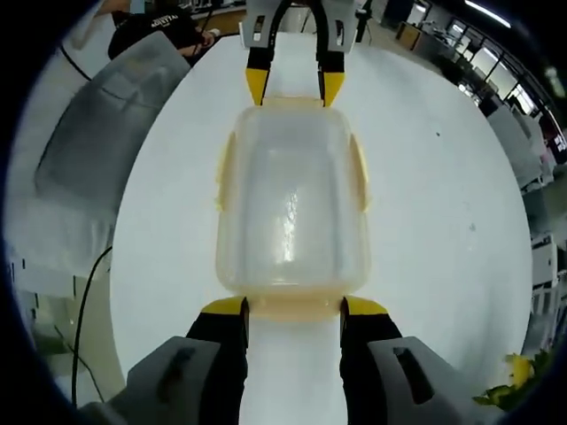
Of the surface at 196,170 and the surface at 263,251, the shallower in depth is the surface at 263,251.
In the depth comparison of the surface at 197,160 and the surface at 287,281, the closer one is the surface at 287,281.
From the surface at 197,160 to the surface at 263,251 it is 159 mm.
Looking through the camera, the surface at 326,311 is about 108 mm away.
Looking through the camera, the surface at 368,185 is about 231 mm away.
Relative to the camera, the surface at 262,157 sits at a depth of 209 mm.
